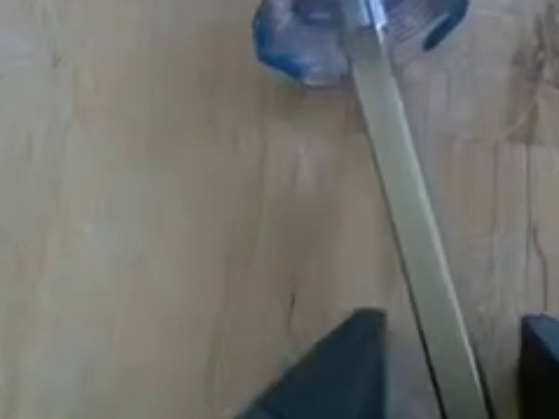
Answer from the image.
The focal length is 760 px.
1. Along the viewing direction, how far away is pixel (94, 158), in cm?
12.4
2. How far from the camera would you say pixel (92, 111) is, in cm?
12.6
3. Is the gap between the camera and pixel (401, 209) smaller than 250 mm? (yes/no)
yes
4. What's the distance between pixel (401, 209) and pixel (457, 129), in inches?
0.7
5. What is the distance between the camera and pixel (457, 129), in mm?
118
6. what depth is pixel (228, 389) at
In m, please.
0.112
